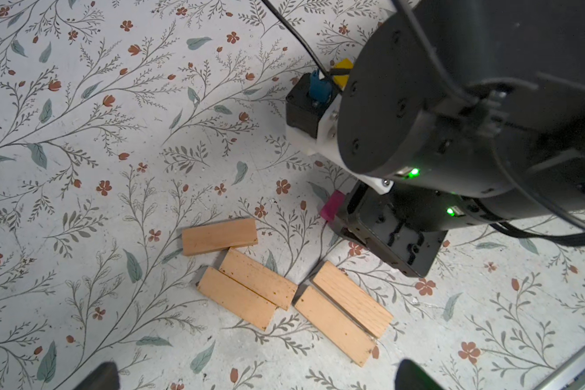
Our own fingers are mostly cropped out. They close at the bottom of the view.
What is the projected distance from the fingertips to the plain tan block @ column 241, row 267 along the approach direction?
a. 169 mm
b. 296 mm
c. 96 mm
a

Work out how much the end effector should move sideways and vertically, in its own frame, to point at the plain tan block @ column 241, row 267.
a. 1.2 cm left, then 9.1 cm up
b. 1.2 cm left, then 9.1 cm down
b

